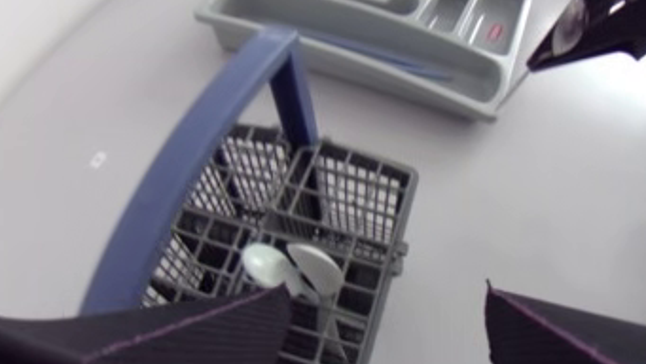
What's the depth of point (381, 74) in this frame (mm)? 404
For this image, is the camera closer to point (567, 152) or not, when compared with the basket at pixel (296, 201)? no
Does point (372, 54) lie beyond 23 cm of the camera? yes
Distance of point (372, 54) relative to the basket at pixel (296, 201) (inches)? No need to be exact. 12
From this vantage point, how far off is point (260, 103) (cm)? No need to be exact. 45
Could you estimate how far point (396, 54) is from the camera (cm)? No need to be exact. 47
